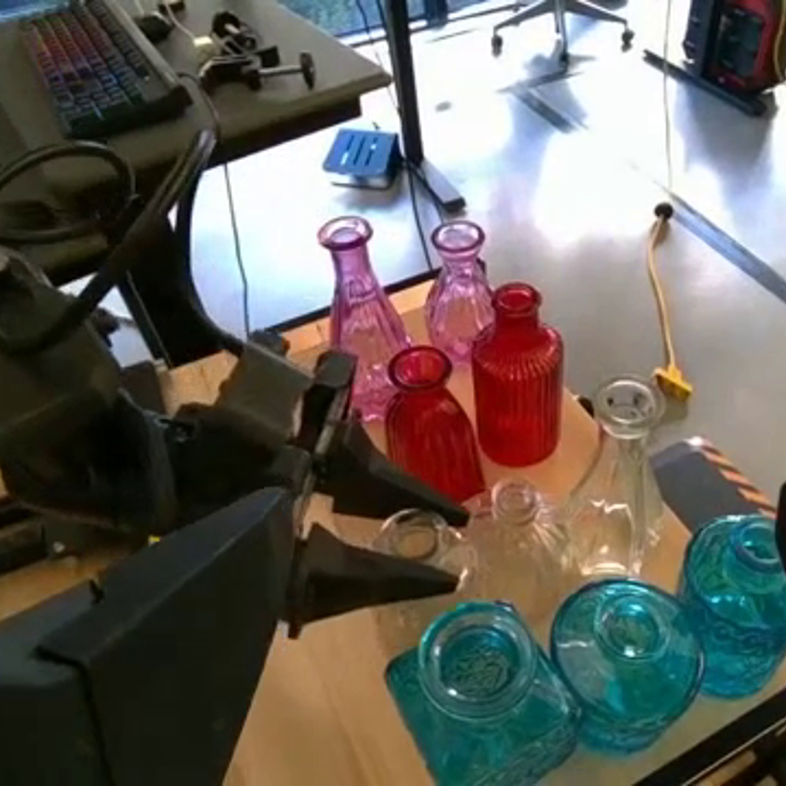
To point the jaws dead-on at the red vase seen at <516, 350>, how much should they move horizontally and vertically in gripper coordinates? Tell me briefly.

Go 0.02 meters to the right and 0.07 meters down.

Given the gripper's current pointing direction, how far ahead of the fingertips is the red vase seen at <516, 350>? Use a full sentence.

Projected onto the approach axis, the distance from the fingertips to the red vase seen at <516, 350> comes to 0.31 meters.

